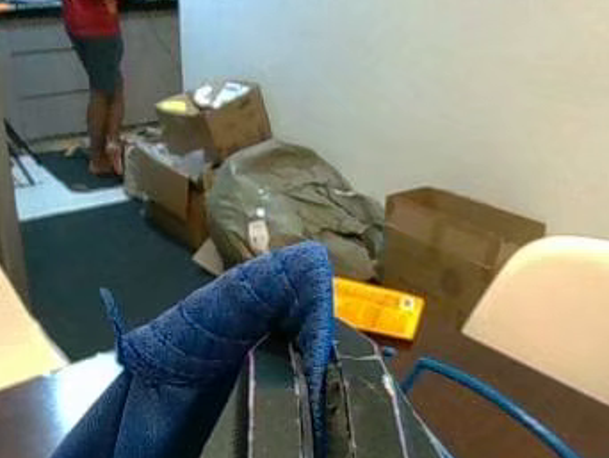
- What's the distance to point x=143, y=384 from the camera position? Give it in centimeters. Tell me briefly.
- Estimated at 10.2 cm.
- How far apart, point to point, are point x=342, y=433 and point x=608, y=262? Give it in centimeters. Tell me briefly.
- Around 86.6 cm, point to point.
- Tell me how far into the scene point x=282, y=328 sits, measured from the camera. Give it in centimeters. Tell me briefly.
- Maybe 9.4 cm.
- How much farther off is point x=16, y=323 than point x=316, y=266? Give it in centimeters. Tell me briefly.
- 101.8 cm farther.
